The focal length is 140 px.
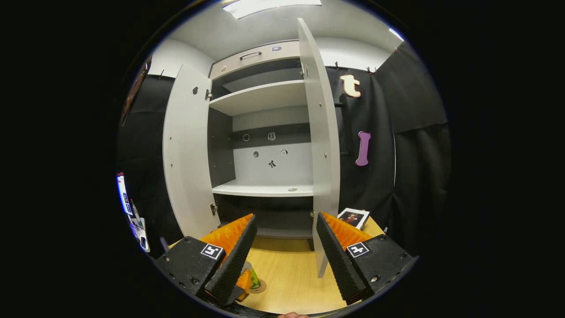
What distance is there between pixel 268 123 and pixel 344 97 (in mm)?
593

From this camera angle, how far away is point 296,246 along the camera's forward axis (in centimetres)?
51.4

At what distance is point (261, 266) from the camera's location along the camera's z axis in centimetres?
38.0

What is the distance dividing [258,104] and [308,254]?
2.814 ft

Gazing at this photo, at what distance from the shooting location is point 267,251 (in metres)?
0.498

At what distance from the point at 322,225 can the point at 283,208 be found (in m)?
0.679

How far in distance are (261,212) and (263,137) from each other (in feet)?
1.658

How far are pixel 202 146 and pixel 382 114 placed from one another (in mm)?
1221

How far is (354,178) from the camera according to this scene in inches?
33.12

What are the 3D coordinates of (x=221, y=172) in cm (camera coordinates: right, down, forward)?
(-35.7, 2.2, 72.5)

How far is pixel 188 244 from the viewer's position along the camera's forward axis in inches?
2.47

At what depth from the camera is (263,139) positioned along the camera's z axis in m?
0.798

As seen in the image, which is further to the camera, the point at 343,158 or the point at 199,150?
the point at 343,158

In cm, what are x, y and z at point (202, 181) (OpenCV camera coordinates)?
(-38.3, 6.5, 54.8)

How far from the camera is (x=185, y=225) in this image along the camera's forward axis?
0.382m

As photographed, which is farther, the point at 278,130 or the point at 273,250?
the point at 278,130

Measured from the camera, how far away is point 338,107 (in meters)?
0.758

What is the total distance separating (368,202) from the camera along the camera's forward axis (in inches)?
33.45

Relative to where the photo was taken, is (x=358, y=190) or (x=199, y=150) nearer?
(x=199, y=150)

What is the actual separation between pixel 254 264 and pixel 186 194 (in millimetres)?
436

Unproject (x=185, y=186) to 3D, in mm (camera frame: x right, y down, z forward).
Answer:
(-402, 77, 431)
